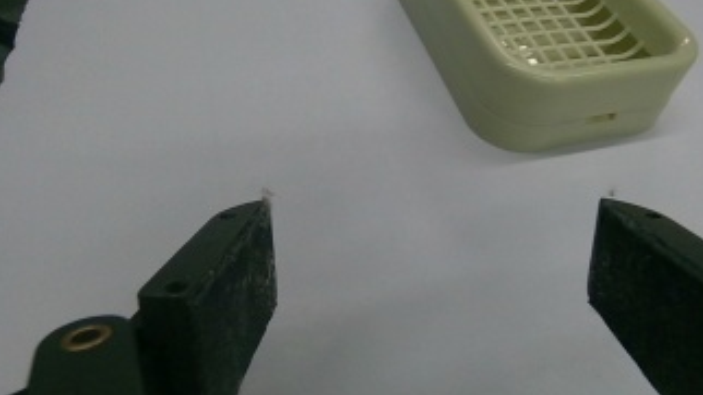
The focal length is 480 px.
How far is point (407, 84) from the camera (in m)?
0.19
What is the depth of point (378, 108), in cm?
18.4
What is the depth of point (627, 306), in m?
0.09
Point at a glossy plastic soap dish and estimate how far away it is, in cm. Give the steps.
Pixel: (542, 40)
Endpoints: (424, 46), (697, 46)
Span in the image = 697 - 424 = 273 px
Physical span ≈ 10.3 cm
Distance = focal length · physical span / span in the image = 480 · 10.3 / 273 = 18.1 cm
